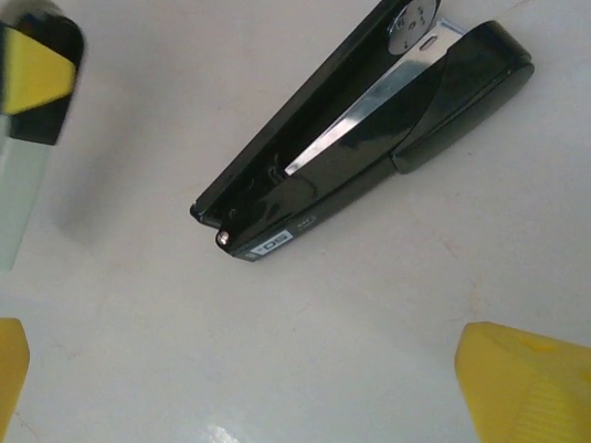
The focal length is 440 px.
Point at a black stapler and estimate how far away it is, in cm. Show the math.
Location: (412, 81)
Endpoints: (238, 256), (463, 31)
Apparent size = √((463 - 238)² + (256 - 31)²) = 318 px
Actual size ≈ 13.3 cm
Distance from the camera = focal length · actual size / apparent size = 440 · 13.3 / 318 = 18.4 cm
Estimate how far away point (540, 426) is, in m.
0.069
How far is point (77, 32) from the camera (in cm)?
21.3
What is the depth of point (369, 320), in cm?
17.8
